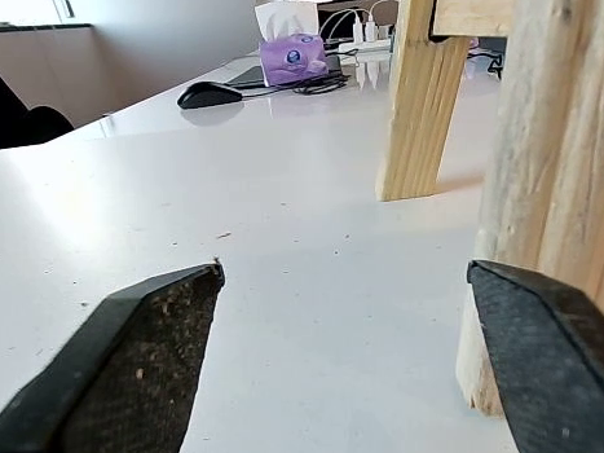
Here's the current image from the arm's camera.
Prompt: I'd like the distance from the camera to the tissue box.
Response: Close to 0.735 m.

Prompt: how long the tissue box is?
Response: Roughly 0.117 m.

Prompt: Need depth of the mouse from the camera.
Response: It's about 0.737 m away.

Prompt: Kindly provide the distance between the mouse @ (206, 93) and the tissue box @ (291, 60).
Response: 0.172 m

